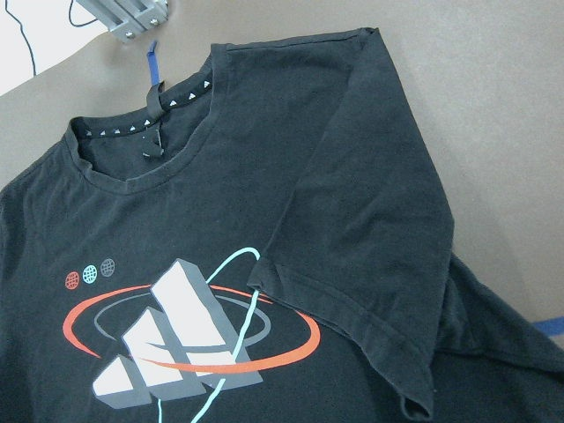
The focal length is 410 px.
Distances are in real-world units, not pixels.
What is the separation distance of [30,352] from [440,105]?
44.2cm

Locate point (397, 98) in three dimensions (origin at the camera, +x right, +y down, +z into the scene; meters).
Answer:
(0.089, -0.087, 0.315)

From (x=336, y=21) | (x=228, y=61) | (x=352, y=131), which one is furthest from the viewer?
(x=228, y=61)

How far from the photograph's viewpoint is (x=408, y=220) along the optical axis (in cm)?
27.6

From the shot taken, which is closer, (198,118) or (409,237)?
(409,237)

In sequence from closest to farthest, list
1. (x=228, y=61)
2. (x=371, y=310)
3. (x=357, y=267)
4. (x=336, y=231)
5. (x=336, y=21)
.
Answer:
(x=371, y=310) → (x=357, y=267) → (x=336, y=231) → (x=336, y=21) → (x=228, y=61)

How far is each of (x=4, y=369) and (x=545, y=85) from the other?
541 mm

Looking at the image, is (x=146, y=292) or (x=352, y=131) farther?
(x=146, y=292)

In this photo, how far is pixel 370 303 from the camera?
26.1cm

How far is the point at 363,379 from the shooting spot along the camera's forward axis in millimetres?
282

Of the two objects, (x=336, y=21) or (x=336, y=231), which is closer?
(x=336, y=231)

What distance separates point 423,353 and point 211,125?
0.267 m

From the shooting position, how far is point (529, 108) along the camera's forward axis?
0.930ft

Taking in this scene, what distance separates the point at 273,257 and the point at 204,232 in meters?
0.075

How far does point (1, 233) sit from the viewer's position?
46.6 cm

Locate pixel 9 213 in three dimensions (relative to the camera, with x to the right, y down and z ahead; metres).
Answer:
(-0.313, 0.004, 0.465)

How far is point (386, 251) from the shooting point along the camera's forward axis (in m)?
0.271

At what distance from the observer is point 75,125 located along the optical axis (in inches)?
17.64

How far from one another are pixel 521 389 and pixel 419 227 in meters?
0.113

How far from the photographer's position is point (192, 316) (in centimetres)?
34.6

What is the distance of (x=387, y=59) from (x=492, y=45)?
7.6 centimetres

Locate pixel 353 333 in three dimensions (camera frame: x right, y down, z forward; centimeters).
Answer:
(4.7, 8.3, 27.4)

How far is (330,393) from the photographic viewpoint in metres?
0.288
